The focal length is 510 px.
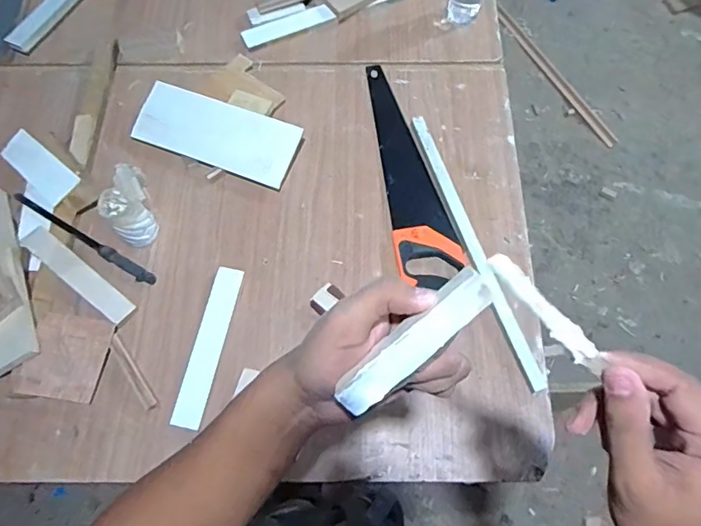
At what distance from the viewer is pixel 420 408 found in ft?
2.536

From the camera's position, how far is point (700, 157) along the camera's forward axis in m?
1.798

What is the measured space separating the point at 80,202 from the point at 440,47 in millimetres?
776

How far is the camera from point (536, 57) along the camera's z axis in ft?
6.553

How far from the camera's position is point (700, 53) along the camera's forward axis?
80.57 inches

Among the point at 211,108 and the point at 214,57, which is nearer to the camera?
the point at 211,108

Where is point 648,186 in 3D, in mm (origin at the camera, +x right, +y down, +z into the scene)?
(1050, -270, 1732)

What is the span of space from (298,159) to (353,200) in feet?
0.449

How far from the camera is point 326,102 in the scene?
1015 millimetres

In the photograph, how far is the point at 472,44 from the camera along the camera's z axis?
1060mm

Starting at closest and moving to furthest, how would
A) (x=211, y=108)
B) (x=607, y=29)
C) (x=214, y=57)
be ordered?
1. (x=211, y=108)
2. (x=214, y=57)
3. (x=607, y=29)

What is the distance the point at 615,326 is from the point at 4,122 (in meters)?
1.708

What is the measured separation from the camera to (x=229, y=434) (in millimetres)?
335

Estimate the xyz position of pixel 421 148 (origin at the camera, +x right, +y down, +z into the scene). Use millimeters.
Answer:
(133, -214, 939)

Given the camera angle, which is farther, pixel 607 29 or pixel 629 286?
pixel 607 29

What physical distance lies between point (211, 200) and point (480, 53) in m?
0.628

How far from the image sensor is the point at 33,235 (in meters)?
0.897

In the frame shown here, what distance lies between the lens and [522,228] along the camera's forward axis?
87.9cm

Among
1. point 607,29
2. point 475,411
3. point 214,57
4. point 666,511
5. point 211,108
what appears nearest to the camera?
point 666,511

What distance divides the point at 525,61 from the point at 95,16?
1.575 m

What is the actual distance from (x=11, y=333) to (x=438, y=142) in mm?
790

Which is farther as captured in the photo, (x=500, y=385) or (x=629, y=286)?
(x=629, y=286)

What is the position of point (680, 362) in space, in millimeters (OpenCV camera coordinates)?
(1017, 307, 1510)
